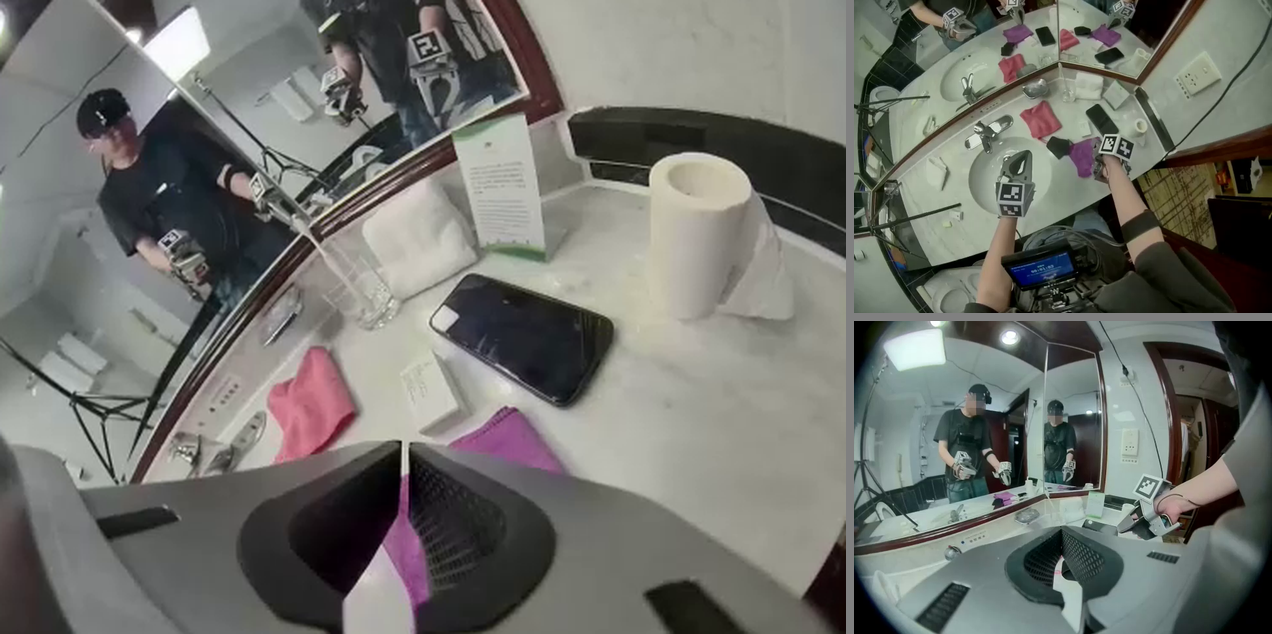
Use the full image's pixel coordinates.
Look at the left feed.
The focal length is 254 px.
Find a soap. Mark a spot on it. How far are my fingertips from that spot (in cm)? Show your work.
Where the fingertips would meet: at (392, 431), depth: about 10.7 cm
Soap: at (428, 394), depth: about 21.5 cm
Forward = object depth - fingertip depth = 21.5 - 10.7 = 10.8 cm
Right of the fingertips: about 2.4 cm
Down from the fingertips: about 1.9 cm
Distance = sqrt(forward^2 + right^2 + down^2) = sqrt(10.8^2 + 2.4^2 + 1.9^2) = 11.2 cm
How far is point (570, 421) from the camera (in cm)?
15.7
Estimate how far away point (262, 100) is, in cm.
144.8
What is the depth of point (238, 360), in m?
0.416
